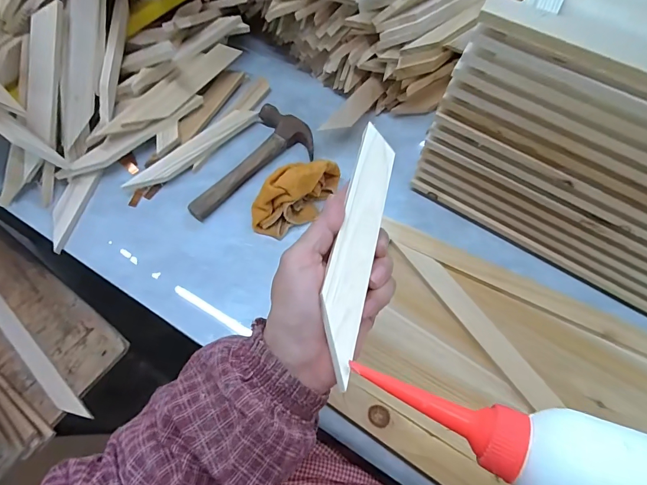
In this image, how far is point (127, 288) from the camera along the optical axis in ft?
1.316

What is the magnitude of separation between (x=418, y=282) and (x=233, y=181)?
0.255 metres

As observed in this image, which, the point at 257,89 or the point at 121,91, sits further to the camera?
the point at 257,89

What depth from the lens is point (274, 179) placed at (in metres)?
0.423

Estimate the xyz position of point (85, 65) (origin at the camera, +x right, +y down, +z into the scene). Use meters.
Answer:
(-0.282, -0.210, 0.438)

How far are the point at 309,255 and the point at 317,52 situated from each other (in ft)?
1.353

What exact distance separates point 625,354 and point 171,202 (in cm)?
53.9

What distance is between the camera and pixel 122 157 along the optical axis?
47.7 centimetres

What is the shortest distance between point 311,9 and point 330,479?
0.562 metres

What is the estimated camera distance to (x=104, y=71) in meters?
0.452

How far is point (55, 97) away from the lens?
0.429 metres

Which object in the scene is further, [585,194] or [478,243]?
[478,243]

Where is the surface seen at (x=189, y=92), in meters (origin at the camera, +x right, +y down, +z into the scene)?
(-0.180, -0.202, 0.495)

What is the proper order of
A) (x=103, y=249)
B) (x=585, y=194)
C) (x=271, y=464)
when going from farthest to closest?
(x=103, y=249)
(x=585, y=194)
(x=271, y=464)

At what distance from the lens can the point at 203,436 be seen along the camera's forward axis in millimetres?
204

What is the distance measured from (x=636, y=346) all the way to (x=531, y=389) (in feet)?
0.445

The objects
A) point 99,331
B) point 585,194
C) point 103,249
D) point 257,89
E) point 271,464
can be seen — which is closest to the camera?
point 271,464

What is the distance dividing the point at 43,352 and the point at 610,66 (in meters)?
0.803

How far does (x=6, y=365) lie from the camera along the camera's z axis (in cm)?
59.5

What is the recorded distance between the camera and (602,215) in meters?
0.349

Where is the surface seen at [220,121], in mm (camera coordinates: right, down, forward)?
(-143, -169, 511)

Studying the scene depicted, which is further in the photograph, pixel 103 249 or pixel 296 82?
pixel 296 82

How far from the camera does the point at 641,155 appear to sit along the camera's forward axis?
11.34 inches
